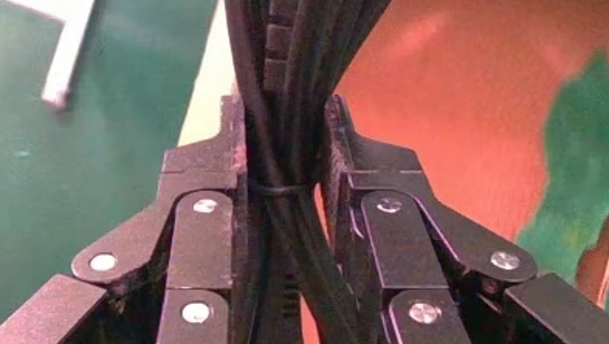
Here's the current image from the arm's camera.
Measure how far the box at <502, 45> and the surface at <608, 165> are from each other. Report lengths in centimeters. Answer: approx. 6.8 cm
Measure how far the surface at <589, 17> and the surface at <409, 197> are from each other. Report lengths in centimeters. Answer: approx. 20.9 cm
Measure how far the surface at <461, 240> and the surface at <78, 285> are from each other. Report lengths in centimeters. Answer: approx. 6.2 cm
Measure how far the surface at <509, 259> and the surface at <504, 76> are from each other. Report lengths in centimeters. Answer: approx. 21.5 cm
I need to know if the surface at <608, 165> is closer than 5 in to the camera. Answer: no
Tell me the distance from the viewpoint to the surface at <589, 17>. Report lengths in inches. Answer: approx. 11.5 in
